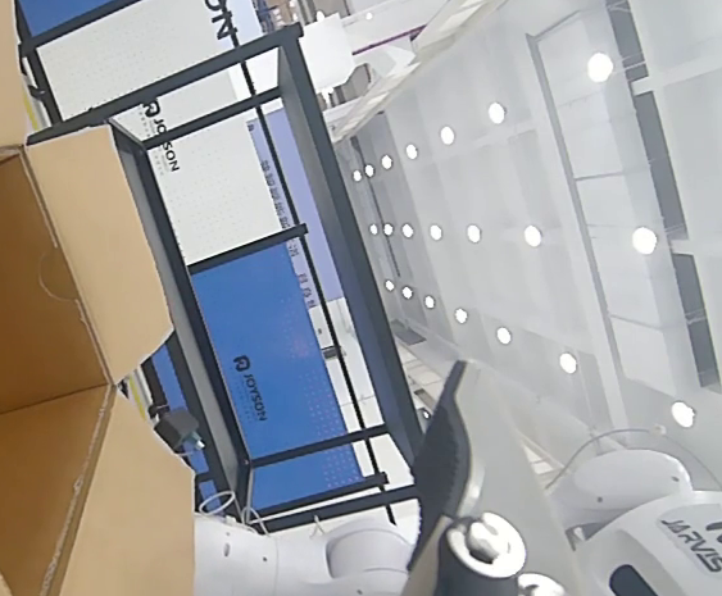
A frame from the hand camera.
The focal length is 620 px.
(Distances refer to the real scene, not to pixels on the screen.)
The spot at pixel (213, 462) and the spot at pixel (655, 301) are 5.13m apart.
The spot at pixel (459, 149) sits 6.69m from the camera.
The depth at the spot at pixel (629, 355) is 5.89m.
The camera sees the spot at pixel (659, 135) at a depth of 5.28m.
Seen from the camera, the spot at pixel (213, 462) lies at a depth of 1.08m.
Relative to the camera, the spot at pixel (662, 114) sits at a depth of 5.19m.
When the spot at pixel (655, 301) and the spot at pixel (289, 497) are compared by distance to the camera, the closer is the spot at pixel (289, 497).
